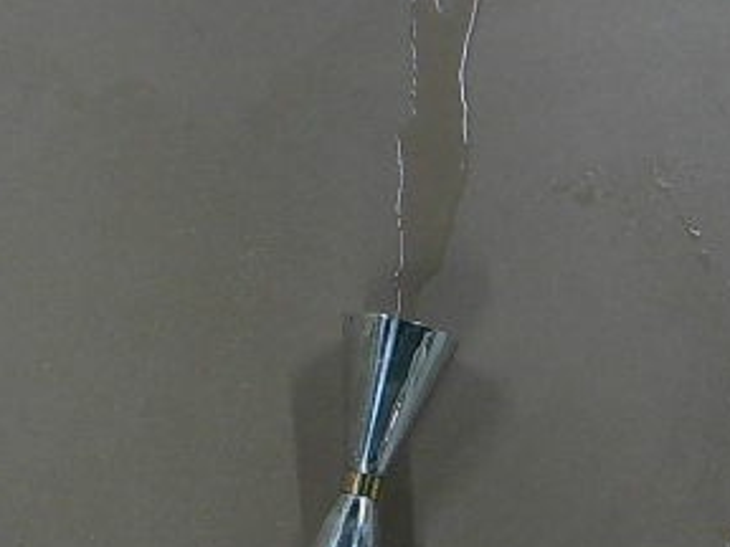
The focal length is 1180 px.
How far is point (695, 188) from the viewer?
0.52 meters

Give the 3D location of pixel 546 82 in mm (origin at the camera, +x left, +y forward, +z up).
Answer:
(-80, 522, 84)

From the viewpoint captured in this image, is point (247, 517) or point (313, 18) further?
point (313, 18)

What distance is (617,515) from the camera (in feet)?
1.58

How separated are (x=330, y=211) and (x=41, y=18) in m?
0.15

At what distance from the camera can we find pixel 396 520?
0.47 m

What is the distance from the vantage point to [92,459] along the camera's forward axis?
1.544 ft

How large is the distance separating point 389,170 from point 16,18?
0.18 metres

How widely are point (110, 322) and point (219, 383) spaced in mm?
52

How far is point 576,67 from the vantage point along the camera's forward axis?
0.53 metres

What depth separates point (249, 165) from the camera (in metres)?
0.50

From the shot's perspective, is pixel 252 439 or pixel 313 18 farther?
pixel 313 18

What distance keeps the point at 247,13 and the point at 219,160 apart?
6.9 cm

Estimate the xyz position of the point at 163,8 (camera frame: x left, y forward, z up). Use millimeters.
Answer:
(89, 517, 117)

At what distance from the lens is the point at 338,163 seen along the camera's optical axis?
0.51m

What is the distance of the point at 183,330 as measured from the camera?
0.48 meters

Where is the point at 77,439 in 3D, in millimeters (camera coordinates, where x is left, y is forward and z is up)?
(116, 472, -67)

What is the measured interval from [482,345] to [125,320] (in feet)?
0.49

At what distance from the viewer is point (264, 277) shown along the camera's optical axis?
493 millimetres

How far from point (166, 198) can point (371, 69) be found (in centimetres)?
10.7
